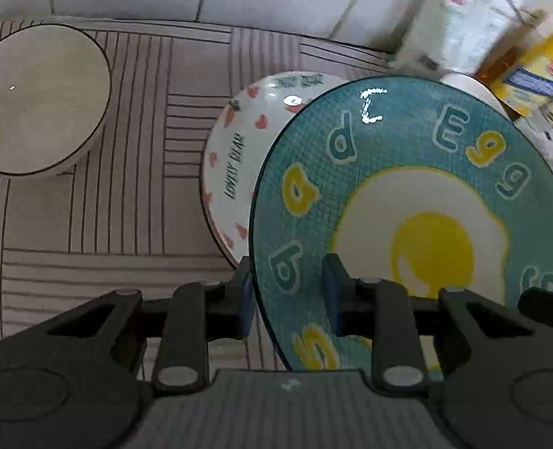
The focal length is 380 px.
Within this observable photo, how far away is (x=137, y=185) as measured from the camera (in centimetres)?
28.1

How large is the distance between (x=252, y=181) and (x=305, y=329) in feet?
0.568

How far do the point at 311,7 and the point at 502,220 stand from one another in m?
0.283

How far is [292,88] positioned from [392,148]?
5.86 inches

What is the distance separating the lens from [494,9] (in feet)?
1.013

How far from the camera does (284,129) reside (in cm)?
16.0

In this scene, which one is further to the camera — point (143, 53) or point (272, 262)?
point (143, 53)

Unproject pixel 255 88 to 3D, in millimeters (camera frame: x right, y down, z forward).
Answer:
(-17, -108, 292)

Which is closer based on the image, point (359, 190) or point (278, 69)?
point (359, 190)

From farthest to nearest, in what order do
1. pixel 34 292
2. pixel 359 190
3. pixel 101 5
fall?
pixel 101 5
pixel 34 292
pixel 359 190

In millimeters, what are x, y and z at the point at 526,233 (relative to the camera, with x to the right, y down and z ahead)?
(146, 9, 191)

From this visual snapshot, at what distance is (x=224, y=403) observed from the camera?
59mm

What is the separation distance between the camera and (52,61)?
236 mm

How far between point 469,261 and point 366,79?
0.110 meters

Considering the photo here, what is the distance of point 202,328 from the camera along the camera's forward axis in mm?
81

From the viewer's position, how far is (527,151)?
0.636 feet

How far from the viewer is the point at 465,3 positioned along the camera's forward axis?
30.4cm

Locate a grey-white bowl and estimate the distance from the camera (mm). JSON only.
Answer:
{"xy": [34, 100], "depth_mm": 245}

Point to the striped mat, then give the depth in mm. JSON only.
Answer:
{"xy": [78, 229], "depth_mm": 258}
